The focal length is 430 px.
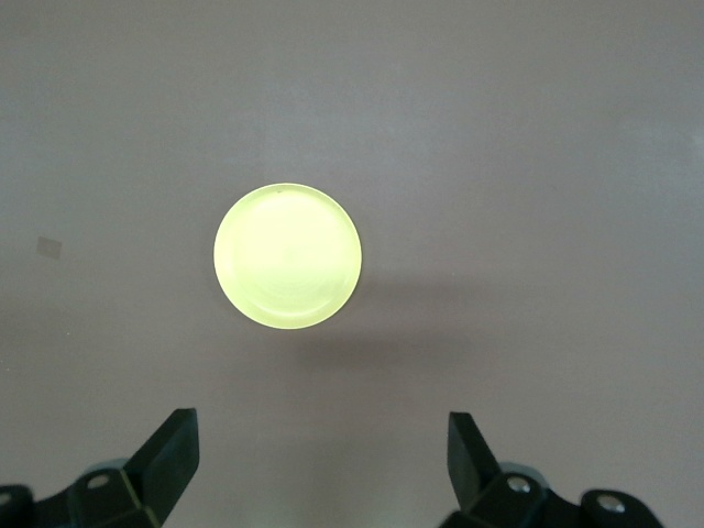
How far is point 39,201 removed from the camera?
0.545 m

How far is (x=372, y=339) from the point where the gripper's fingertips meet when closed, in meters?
0.411

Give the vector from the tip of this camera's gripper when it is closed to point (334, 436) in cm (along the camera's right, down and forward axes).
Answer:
(-1.7, 17.5, 42.2)

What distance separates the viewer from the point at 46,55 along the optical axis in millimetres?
524

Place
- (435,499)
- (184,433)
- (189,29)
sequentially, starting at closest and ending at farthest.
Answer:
(184,433), (189,29), (435,499)

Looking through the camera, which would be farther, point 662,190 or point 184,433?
point 662,190

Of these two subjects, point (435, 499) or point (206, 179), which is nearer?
point (206, 179)

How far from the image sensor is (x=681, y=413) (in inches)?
23.08

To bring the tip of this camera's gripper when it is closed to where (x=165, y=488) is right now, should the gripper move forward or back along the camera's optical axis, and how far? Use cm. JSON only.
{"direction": "back", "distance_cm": 3.9}

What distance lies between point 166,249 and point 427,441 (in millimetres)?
438

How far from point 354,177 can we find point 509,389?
355 millimetres

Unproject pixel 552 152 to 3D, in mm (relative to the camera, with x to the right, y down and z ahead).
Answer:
(255, -146, 545)

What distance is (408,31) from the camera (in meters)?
0.525

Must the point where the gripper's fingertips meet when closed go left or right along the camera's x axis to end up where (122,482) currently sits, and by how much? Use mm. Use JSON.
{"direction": "left", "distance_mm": 49}

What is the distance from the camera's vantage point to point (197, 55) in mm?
526

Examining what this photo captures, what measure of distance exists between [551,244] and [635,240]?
0.112 metres

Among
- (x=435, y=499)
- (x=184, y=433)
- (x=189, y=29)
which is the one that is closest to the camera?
(x=184, y=433)

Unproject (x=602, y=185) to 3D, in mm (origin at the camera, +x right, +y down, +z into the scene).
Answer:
(322, -105, 551)

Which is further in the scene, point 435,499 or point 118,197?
point 435,499

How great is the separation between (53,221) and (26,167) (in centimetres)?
7.4

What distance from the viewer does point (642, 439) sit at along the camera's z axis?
589 mm

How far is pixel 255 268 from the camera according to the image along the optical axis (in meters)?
0.555

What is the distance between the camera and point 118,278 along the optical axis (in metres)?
0.558

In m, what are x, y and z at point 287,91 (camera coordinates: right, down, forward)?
(-0.084, -0.218, 0.533)

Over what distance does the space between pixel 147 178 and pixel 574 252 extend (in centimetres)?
56.5

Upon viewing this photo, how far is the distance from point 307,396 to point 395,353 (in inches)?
5.25

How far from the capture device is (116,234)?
55.1 cm
